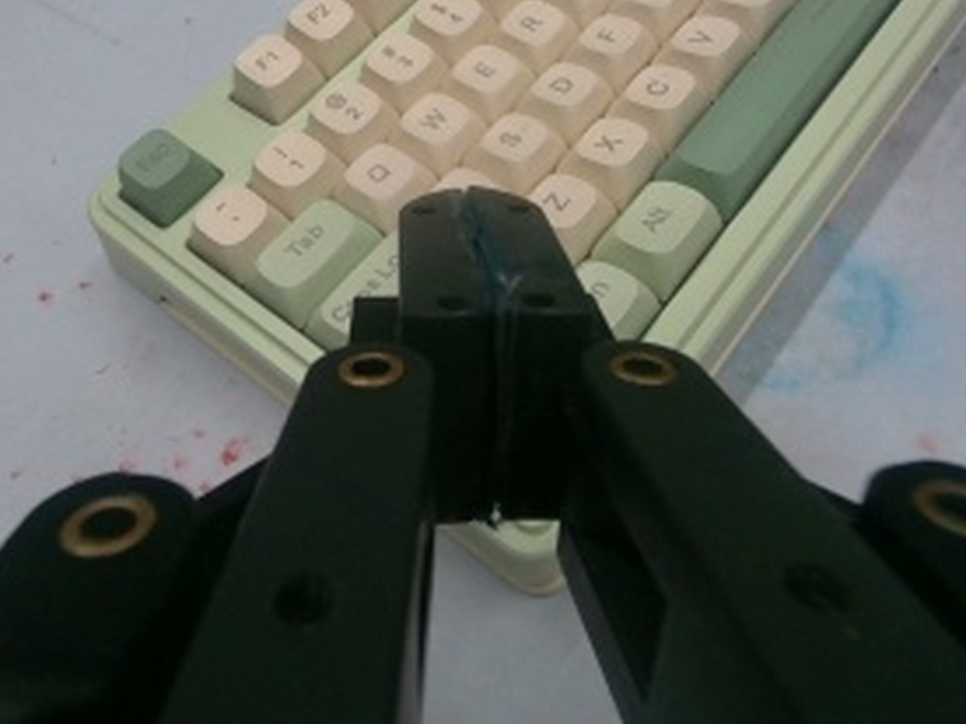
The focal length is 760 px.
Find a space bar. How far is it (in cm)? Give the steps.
Pixel: (740, 138)
Edge pixels: (791, 13), (852, 60)
Span in pixels = sqrt((852 - 791)^2 + (60 - 13)^2) = 77 px
True span ≈ 1.7 cm
Depth = focal length * true span / span in pixels = 760 * 1.7 / 77 = 16.8 cm
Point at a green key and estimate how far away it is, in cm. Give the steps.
Pixel: (169, 173)
Edge pixels: (133, 205), (188, 151)
Span in pixels = sqrt((188 - 133)^2 + (205 - 151)^2) = 77 px
True span ≈ 1.8 cm
Depth = focal length * true span / span in pixels = 760 * 1.8 / 77 = 17.8 cm
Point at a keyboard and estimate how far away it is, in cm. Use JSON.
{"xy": [631, 50], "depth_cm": 17.6}
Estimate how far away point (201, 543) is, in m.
0.064
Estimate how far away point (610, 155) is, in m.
0.160
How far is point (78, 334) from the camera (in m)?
0.204
